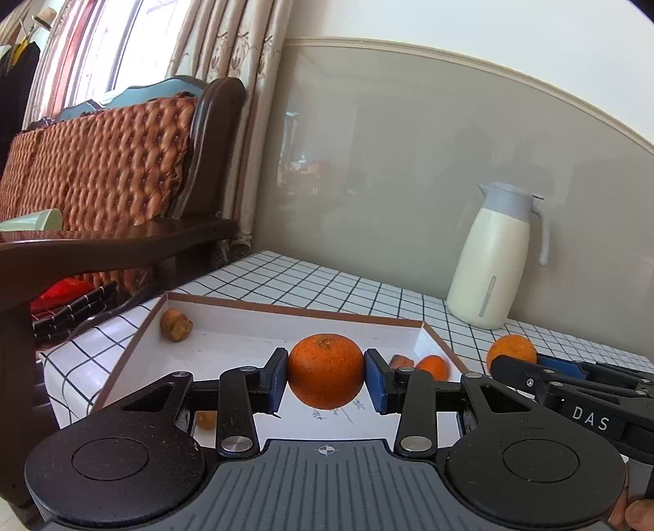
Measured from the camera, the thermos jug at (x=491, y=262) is 48 centimeters away.
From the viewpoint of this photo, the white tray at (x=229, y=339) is 34 centimeters away.
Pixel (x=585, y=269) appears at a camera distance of 54 centimeters.
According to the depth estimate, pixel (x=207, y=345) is 32 centimeters from the camera.
